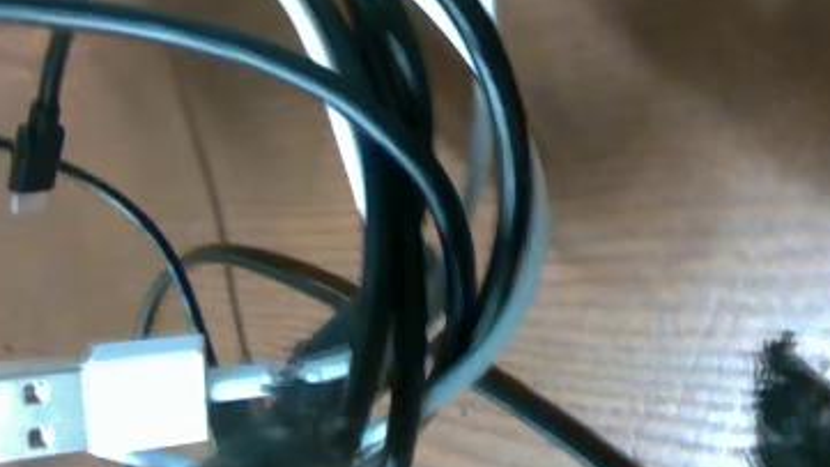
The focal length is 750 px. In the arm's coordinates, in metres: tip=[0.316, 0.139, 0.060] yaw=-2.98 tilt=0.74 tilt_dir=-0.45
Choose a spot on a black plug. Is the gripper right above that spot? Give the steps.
Black plug: at (24, 182)
Where the gripper would land: (736, 328)
Offset right in the image ≈ -0.141 m
Offset up in the image ≈ 0.027 m
Image right, in the arm's axes = (cos(yaw), sin(yaw)) = (cos(-2.98), sin(-2.98)) = (-0.987, -0.161)
Image up, in the arm's axes = (-sin(yaw), cos(yaw)) = (0.161, -0.987)
Move = offset right · image right + offset up · image up = -0.141 · (-0.987, -0.161) + 0.027 · (0.161, -0.987) = (0.144, -0.004) m
Goal = tip + move = (0.316, 0.139) + (0.144, -0.004) = (0.460, 0.135) m
Distance to move = √(0.144² + (-0.004)²) = 0.144 m
Lined up (within 0.02 m)? 0.144 ≥ 0.02, so no
